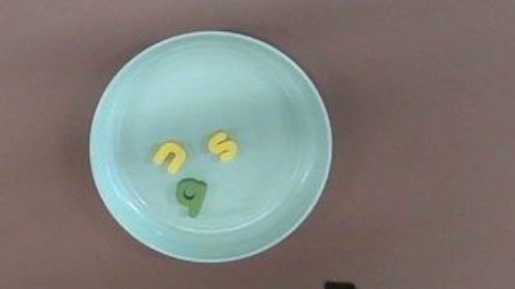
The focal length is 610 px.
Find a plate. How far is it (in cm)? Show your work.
Pixel: (212, 140)
Opposite edges: (90, 146), (330, 146)
Apparent size = 330 - 90 = 240 px
Physical size ≈ 19.8 cm
Distance from the camera = focal length · physical size / apparent size = 610 · 19.8 / 240 = 50.3 cm
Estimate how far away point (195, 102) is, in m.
0.513
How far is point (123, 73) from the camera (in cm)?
49.0
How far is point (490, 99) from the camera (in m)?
0.512
